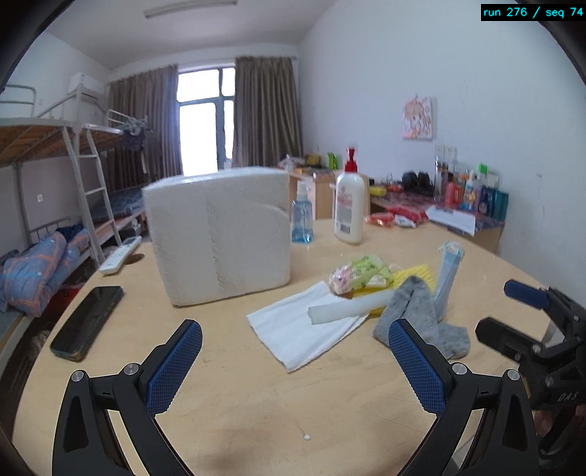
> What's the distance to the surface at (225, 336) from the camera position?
~0.231 m
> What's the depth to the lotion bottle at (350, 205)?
~0.434 m
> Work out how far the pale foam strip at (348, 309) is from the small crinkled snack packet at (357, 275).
~0.049 m
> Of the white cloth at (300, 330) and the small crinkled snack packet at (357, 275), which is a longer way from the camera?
The small crinkled snack packet
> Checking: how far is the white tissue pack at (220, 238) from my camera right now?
~0.258 m
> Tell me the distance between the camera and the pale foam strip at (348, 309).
~0.253 m
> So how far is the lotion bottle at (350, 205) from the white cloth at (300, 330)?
~0.289 m
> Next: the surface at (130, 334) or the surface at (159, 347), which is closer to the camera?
The surface at (159, 347)
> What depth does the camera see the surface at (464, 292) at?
~0.287 m
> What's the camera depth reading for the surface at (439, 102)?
~0.939 m
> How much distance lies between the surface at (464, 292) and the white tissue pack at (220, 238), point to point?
~0.374 m
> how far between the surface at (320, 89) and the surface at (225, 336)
~3.164 m
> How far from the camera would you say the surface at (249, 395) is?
~0.166 m
